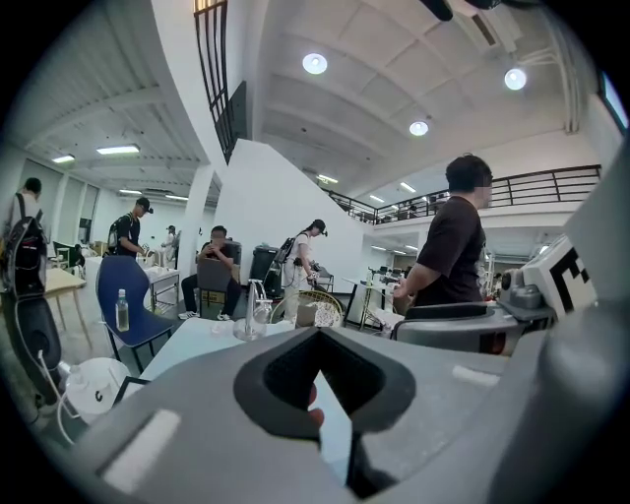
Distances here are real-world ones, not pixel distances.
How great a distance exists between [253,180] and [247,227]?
1.115 metres

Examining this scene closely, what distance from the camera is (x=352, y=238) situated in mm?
4060

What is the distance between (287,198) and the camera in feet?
11.024

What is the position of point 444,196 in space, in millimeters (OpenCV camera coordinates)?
(4226, -1899, 3847)

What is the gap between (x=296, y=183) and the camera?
11.262 ft

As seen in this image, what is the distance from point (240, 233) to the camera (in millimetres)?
2971

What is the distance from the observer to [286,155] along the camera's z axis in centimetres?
623.4

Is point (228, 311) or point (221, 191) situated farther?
point (221, 191)

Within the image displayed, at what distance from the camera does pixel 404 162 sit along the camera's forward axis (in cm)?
452.9

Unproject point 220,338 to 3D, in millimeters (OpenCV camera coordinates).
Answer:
(-379, 336, 487)

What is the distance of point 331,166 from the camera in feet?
21.837

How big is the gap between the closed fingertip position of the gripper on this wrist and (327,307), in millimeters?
1079

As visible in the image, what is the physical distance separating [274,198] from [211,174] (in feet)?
4.696

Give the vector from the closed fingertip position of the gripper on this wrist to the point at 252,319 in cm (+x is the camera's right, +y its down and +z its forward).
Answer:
(-21.6, 16.1, 33.0)

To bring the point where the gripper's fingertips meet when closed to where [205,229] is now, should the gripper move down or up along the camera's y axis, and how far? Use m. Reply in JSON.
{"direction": "up", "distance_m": 0.855}

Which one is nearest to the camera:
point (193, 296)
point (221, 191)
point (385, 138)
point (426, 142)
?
point (193, 296)

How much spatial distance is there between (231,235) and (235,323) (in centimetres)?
281.4

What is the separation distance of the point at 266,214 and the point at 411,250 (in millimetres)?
6570

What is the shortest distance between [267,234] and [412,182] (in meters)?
6.146

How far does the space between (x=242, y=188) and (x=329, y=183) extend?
583.4cm

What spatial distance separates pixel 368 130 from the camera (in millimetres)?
4289

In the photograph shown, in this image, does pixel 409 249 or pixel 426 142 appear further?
pixel 409 249

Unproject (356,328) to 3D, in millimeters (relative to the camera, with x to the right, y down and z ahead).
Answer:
(633, 1170, 2150)

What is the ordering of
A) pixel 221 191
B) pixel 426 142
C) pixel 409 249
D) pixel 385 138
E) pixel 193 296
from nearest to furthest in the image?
1. pixel 193 296
2. pixel 221 191
3. pixel 426 142
4. pixel 385 138
5. pixel 409 249

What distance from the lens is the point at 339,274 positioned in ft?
12.830

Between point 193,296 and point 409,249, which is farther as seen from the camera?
point 409,249

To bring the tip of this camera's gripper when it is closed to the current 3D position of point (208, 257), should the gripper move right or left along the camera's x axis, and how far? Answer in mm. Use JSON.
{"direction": "left", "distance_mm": 1281}
